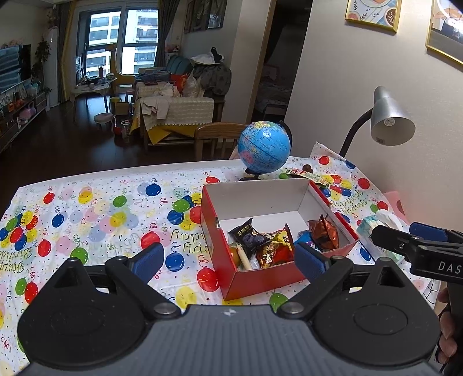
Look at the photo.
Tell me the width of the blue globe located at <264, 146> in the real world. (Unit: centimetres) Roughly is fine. around 13 centimetres
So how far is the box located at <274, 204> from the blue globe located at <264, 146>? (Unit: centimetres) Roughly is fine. around 15 centimetres
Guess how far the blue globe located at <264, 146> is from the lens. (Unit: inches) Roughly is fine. around 20 inches
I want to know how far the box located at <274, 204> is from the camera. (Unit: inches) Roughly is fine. around 22 inches
